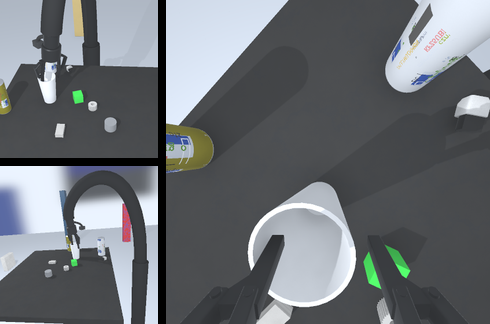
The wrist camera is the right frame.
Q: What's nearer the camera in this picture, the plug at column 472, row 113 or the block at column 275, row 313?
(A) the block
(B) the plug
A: B
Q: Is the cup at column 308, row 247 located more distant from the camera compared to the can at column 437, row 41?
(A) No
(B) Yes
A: B
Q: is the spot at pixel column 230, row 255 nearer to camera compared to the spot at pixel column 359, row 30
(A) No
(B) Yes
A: A
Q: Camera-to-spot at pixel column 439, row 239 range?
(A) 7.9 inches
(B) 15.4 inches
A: A
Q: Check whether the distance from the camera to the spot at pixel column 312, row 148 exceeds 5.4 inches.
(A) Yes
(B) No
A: A
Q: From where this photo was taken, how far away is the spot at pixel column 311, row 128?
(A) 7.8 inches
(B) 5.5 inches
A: A
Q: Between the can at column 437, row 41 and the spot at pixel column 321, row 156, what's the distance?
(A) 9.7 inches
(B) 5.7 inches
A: B
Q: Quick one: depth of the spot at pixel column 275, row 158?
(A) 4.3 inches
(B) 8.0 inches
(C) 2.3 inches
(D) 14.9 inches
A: B
